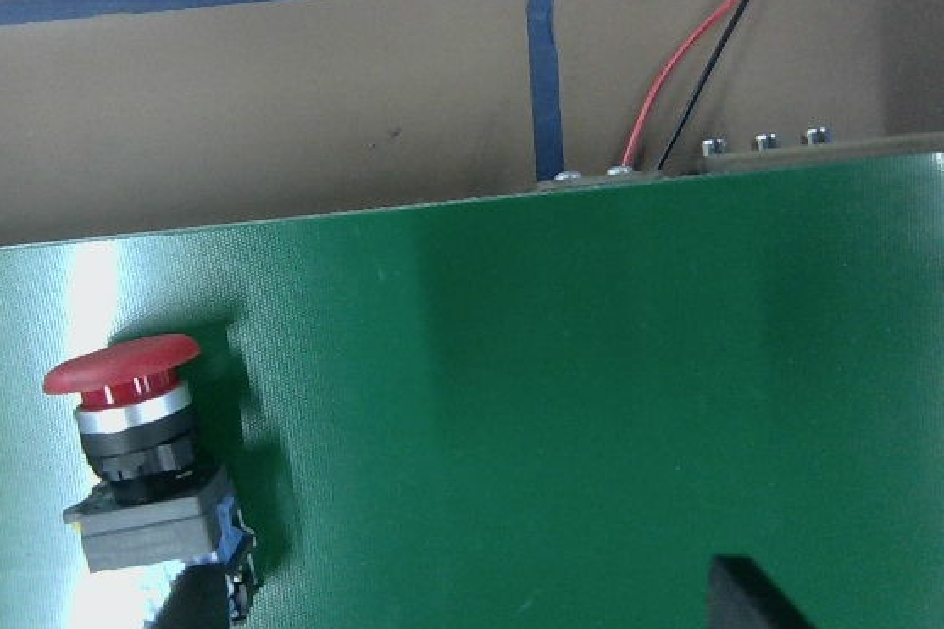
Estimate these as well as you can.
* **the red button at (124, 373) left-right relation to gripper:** Left
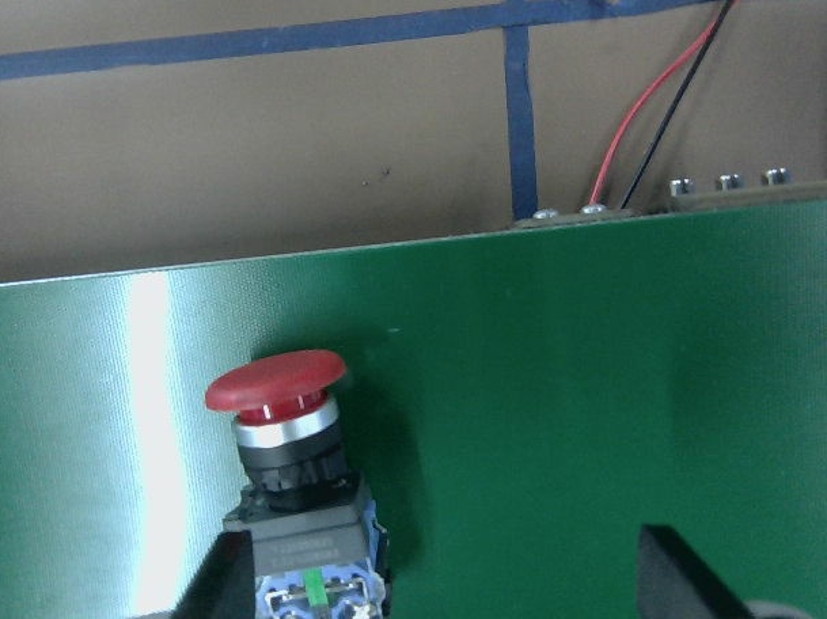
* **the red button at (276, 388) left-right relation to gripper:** Left
